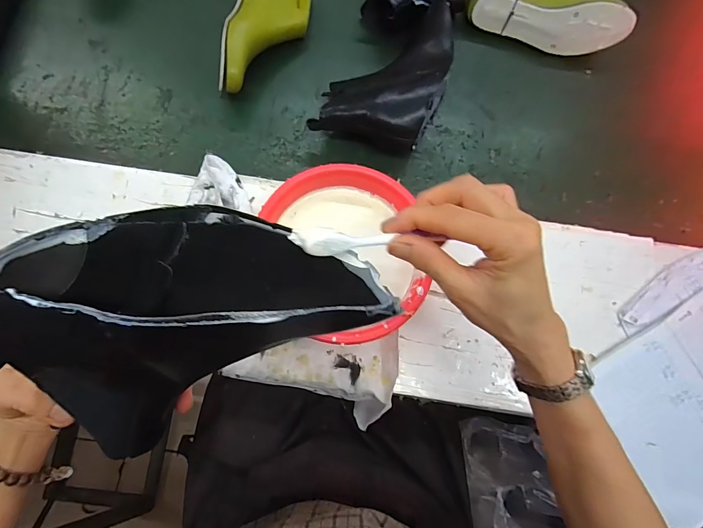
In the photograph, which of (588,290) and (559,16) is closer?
(588,290)

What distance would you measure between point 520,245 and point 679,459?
0.43 m

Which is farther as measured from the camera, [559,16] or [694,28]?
[694,28]

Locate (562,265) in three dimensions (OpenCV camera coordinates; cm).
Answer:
(26.8, 0.1, 50.6)

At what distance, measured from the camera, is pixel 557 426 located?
0.959ft

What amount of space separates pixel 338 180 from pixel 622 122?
0.54m

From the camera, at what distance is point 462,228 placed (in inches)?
9.94

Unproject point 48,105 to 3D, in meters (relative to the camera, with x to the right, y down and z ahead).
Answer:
(-0.450, -0.234, 0.515)

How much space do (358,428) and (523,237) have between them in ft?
1.13

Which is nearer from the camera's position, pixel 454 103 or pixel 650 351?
pixel 650 351

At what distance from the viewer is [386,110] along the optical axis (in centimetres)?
48.1

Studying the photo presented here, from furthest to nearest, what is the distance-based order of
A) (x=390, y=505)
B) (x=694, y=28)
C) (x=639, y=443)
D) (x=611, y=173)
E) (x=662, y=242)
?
(x=694, y=28)
(x=611, y=173)
(x=662, y=242)
(x=639, y=443)
(x=390, y=505)

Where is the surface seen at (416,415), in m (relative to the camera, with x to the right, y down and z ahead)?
(0.083, 0.202, 0.508)

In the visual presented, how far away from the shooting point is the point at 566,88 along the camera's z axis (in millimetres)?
622

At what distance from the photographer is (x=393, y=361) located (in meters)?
0.44

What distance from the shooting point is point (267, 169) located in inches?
20.48

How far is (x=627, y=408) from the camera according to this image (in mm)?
473

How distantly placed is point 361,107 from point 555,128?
1.038 feet

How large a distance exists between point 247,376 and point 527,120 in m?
0.55

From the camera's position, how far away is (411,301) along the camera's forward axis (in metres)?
0.40

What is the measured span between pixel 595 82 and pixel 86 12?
0.84 m

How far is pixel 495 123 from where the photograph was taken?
58.0 centimetres

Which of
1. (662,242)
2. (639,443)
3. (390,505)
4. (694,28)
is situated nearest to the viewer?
(390,505)
